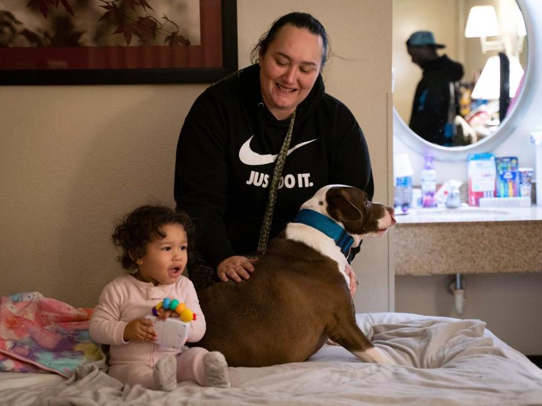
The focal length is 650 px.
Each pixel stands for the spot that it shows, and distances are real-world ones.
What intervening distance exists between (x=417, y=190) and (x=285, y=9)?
1201 mm

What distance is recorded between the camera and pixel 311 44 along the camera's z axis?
2184 mm

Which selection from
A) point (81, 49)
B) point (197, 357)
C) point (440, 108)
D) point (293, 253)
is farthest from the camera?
point (440, 108)

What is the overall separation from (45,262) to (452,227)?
5.82ft

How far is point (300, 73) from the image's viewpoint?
2.21 metres

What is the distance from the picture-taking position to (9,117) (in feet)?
8.95

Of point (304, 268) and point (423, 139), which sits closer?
point (304, 268)

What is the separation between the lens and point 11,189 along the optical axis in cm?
275

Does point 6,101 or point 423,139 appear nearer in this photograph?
point 6,101

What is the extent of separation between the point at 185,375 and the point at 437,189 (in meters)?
2.12

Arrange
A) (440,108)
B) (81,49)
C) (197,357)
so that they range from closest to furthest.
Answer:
(197,357) < (81,49) < (440,108)

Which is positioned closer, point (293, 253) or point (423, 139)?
point (293, 253)

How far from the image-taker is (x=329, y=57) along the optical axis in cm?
269

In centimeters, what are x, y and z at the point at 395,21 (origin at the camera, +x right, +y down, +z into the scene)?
(64, -94, 335)

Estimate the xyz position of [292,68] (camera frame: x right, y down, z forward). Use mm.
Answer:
(73, -456, 2195)

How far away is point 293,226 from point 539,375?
0.81m

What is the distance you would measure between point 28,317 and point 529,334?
2.48 m

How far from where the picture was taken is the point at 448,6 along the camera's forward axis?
335cm

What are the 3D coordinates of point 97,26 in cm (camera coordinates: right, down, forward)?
(-72, -73, 266)

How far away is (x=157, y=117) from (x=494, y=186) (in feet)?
5.81

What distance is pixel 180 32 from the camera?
2.68 metres

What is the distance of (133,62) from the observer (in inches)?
106

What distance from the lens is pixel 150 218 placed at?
174cm
